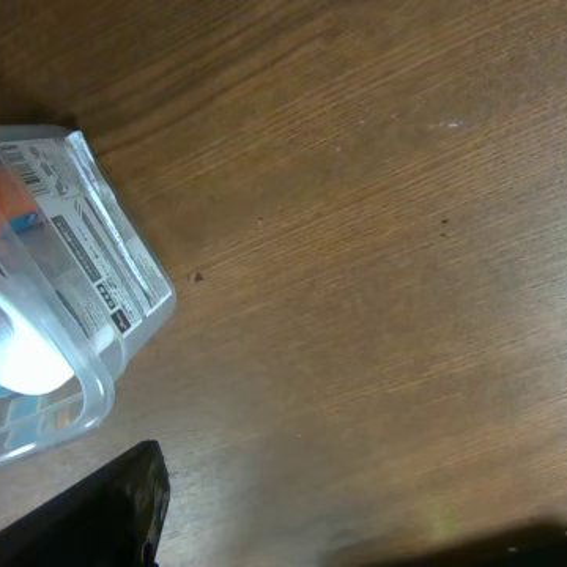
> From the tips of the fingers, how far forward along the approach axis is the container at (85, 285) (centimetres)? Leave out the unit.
11.7
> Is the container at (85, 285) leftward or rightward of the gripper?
left
